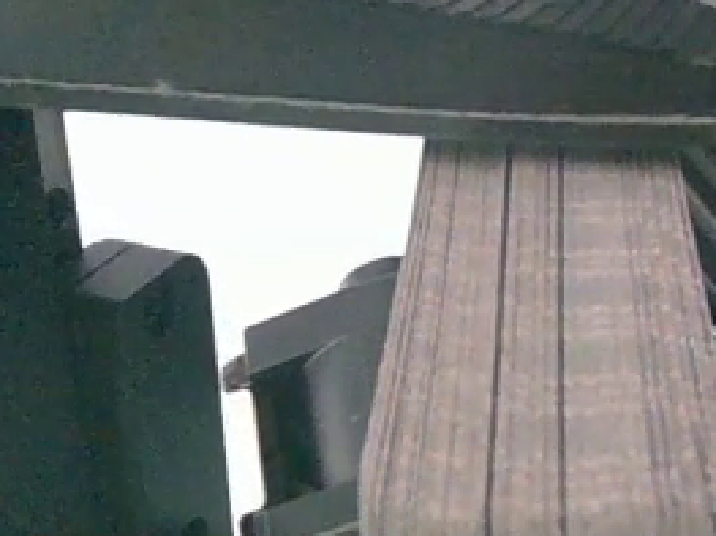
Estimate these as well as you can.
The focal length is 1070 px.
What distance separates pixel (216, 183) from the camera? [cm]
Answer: 63.0 centimeters
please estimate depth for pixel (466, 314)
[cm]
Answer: 6.9 centimeters
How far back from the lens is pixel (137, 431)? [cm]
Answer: 14.7 centimeters
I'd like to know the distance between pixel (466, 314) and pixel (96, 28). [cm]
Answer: 3.1 centimeters
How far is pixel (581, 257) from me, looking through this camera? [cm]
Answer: 7.2 centimeters
